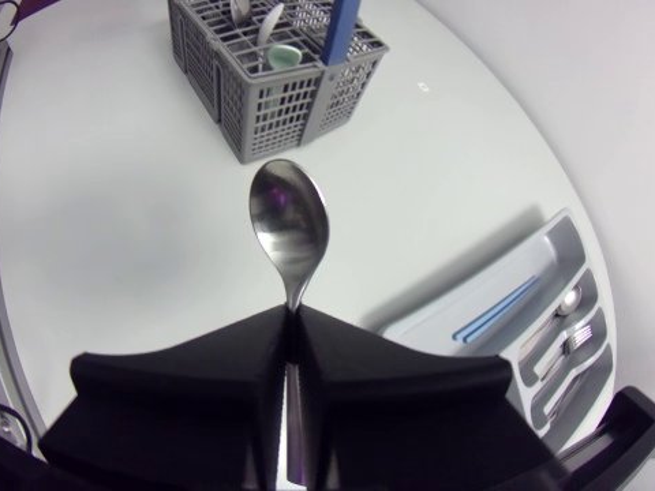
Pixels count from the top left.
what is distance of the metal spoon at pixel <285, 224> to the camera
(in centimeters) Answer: It's 10.4 cm away.
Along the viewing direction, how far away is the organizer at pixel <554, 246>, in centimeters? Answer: 38.9 cm from the camera.
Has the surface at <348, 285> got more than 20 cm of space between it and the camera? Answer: yes
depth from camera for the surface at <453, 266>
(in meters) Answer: 0.329 m.
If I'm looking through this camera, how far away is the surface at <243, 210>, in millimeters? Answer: Somewhere near 283 mm.
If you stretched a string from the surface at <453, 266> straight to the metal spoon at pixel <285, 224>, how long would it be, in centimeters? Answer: Estimated: 27.6 cm.
